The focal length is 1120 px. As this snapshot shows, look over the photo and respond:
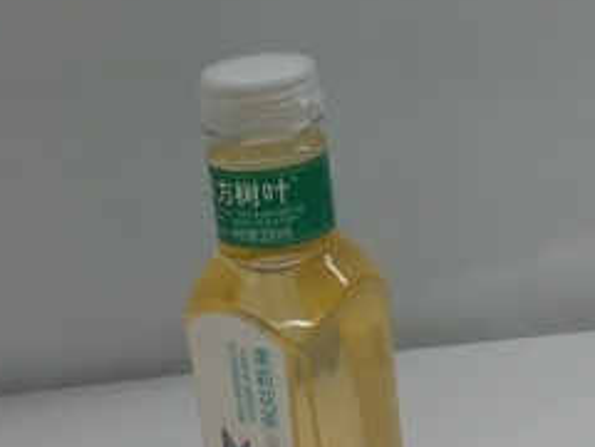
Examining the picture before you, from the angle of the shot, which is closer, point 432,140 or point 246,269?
point 246,269

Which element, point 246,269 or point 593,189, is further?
point 593,189

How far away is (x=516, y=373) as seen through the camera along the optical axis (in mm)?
569

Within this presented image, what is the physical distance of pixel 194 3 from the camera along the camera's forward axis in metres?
0.554

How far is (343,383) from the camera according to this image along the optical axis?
14.54 inches

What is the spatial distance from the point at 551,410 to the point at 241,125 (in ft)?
0.860

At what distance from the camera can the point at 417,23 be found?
56.4cm

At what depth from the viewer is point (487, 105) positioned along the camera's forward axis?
0.584 m

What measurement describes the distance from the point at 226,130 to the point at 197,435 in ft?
0.824

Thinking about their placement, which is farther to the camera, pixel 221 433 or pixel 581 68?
pixel 581 68

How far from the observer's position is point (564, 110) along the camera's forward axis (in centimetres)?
58.9

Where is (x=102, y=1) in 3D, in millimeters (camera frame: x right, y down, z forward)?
(-97, -110, 552)

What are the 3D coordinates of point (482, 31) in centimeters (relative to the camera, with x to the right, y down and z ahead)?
(9.4, -9.8, 56.8)

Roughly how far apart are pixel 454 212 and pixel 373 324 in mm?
238

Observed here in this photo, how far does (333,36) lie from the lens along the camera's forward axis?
564mm

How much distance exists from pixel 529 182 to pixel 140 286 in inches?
8.60

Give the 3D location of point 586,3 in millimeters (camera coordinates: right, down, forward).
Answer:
(147, -112, 569)

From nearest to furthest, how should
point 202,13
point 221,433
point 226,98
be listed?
point 226,98
point 221,433
point 202,13

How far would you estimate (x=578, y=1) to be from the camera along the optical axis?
0.568m

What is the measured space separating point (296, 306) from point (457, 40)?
25.6 centimetres

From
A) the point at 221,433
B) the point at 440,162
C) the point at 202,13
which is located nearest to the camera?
the point at 221,433

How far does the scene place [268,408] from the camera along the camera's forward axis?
364 mm

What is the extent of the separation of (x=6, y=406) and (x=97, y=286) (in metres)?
0.080
